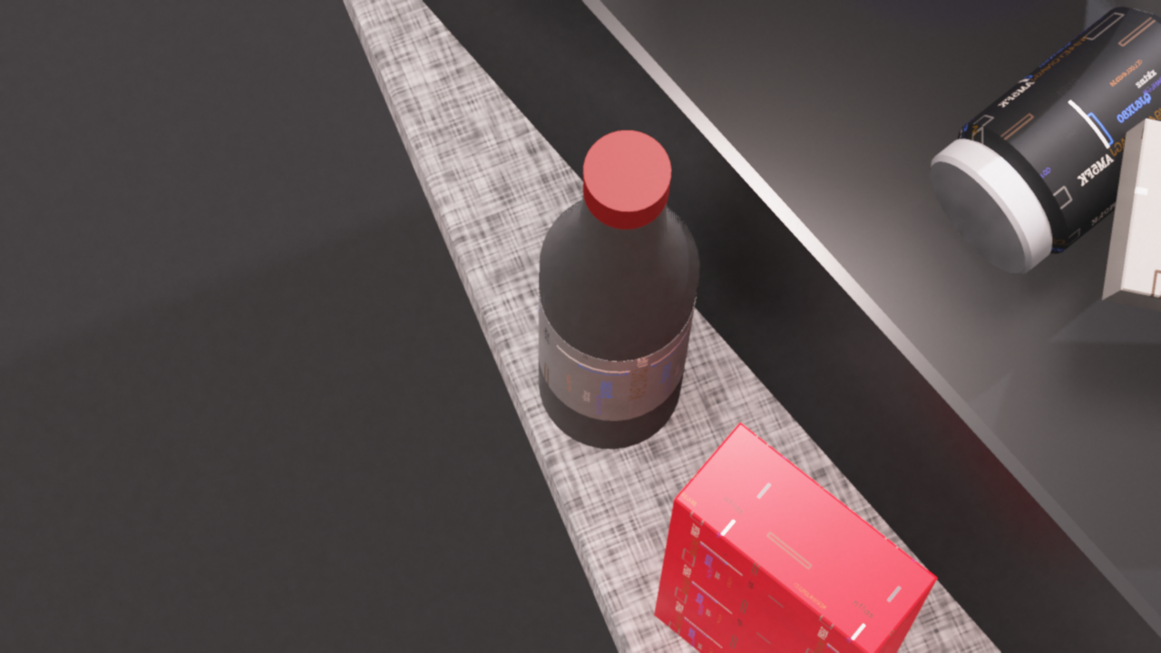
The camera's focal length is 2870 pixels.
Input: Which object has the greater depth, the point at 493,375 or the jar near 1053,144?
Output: the point at 493,375
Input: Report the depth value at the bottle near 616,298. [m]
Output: 1.04 meters
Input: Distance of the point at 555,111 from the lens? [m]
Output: 1.19 meters
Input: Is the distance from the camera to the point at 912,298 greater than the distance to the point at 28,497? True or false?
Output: false
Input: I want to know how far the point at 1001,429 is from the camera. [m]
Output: 1.19 meters
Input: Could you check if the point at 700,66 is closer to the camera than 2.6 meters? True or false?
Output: true
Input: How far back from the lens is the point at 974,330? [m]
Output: 1.21 meters
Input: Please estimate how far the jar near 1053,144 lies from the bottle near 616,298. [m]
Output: 0.23 meters
